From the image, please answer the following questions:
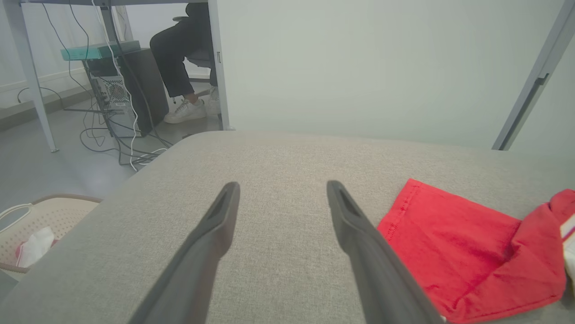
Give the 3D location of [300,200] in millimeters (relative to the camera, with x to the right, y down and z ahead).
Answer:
(19, 38, 294)

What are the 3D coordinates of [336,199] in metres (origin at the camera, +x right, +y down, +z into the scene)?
(0.020, 0.011, 0.091)

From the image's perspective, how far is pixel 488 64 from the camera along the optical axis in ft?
2.041

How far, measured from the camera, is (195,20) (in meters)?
1.375

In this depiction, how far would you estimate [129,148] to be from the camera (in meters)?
1.216

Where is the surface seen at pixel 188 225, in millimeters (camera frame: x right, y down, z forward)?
(-118, 63, 264)

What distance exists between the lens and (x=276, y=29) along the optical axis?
67.0cm

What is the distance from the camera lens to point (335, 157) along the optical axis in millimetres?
399

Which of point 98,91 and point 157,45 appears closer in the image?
point 98,91

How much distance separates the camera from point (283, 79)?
2.453 ft

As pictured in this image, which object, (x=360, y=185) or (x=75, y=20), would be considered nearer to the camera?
(x=360, y=185)

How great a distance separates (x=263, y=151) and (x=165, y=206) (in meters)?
0.193

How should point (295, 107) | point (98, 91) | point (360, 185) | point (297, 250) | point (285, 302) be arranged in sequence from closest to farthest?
point (285, 302) → point (297, 250) → point (360, 185) → point (295, 107) → point (98, 91)

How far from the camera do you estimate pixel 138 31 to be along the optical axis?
2.723m

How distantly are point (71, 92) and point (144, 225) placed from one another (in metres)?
2.599

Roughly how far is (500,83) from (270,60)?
0.721 m

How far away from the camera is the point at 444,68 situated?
25.55 inches

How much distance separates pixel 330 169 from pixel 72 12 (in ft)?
10.126

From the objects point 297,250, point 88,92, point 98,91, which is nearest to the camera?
point 297,250

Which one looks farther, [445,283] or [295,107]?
[295,107]

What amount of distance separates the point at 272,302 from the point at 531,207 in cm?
36.6

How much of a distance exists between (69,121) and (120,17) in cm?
174.7

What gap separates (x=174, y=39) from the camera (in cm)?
134.2
